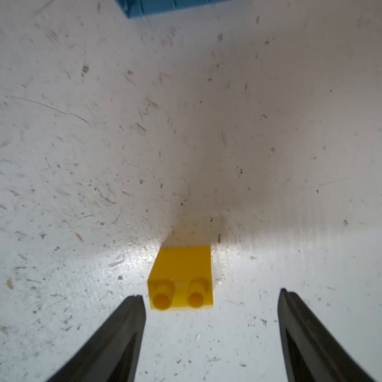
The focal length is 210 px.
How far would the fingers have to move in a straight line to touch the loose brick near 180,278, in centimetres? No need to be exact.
about 2 centimetres
